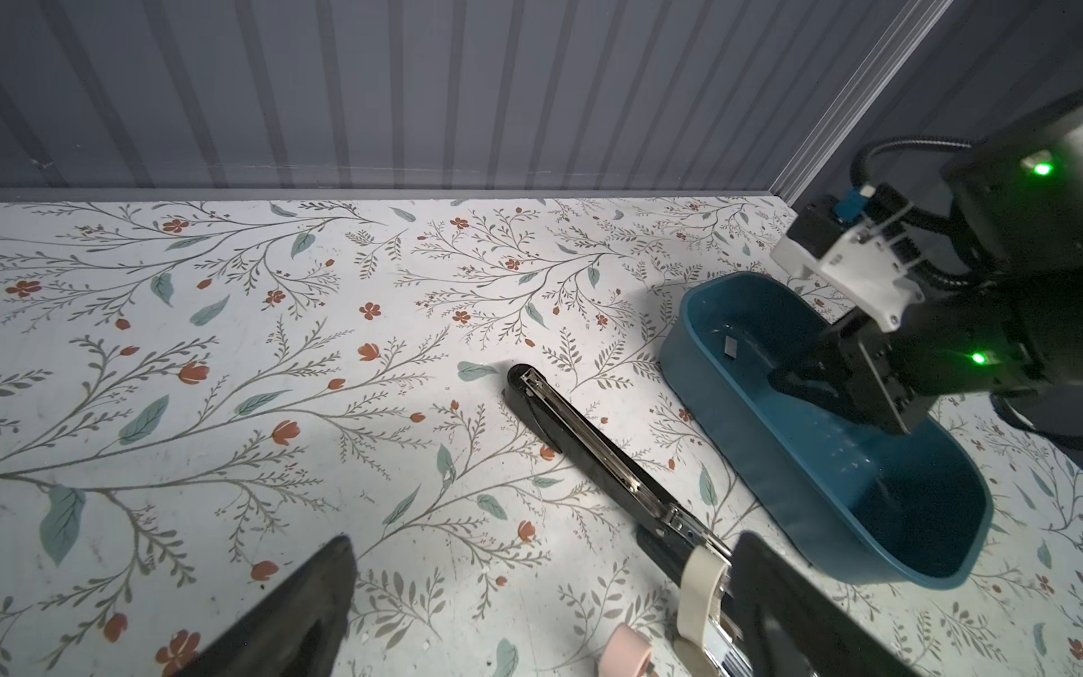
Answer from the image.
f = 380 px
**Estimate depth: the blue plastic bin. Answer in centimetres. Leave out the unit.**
32.7

